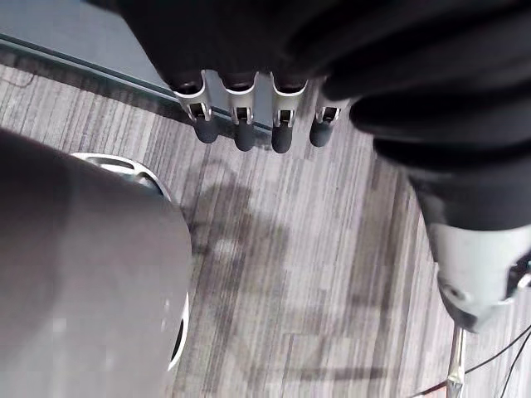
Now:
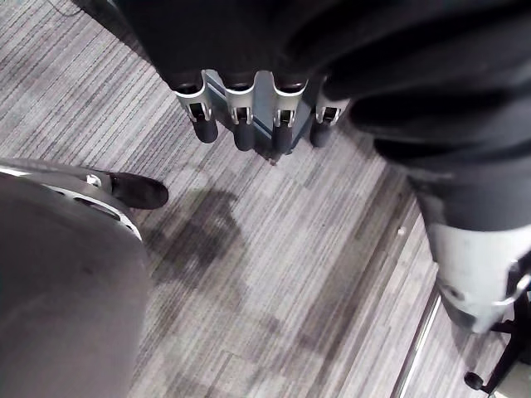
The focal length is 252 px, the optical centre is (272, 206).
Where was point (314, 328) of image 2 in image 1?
[362, 285]
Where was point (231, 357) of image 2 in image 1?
[293, 337]
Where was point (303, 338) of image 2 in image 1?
[354, 298]
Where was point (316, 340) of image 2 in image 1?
[367, 295]
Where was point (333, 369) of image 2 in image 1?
[392, 316]
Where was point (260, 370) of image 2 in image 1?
[323, 339]
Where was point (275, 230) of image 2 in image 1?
[292, 210]
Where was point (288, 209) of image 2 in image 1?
[297, 186]
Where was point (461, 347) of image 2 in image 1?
hidden
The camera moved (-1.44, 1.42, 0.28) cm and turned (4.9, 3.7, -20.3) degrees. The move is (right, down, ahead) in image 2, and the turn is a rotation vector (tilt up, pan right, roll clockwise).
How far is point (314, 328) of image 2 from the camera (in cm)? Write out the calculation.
Match in image 1: (362, 285)
Lens distortion: small
With the camera's turn undone = (362, 285) rotated by (-4.9, -3.7, 20.3) degrees = (310, 332)
Disparity in x = 310 - 314 = -4 px, too small to triangulate
Depth ≈ 71.0 cm
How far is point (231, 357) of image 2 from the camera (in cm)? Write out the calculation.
Match in image 1: (293, 337)
Lens distortion: small
With the camera's turn undone = (293, 337) rotated by (-4.9, -3.7, 20.3) degrees = (225, 362)
Disparity in x = 225 - 231 = -6 px, too small to triangulate
Depth ≈ 62.0 cm
